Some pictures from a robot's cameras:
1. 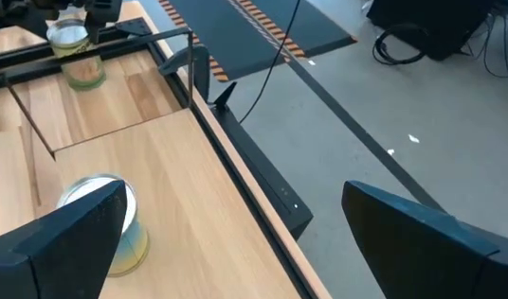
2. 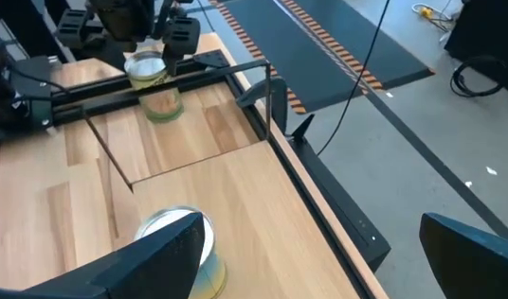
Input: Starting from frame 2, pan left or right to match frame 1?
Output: right
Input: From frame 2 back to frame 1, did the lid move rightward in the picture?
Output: no
